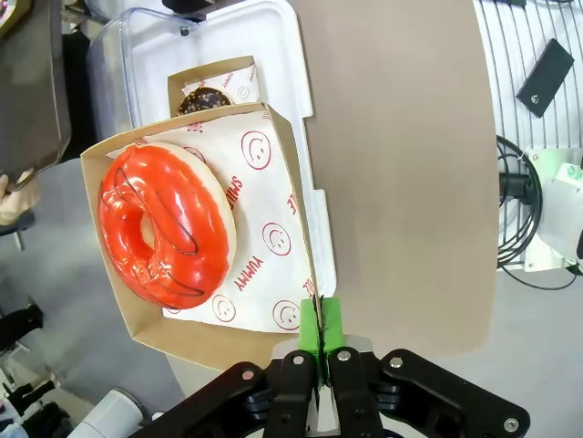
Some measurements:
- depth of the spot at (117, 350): 227.1 centimeters
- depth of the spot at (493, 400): 7.2 centimeters
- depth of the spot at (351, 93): 41.1 centimeters
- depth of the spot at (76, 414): 324.4 centimeters
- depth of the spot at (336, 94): 41.6 centimeters
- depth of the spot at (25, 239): 223.9 centimeters
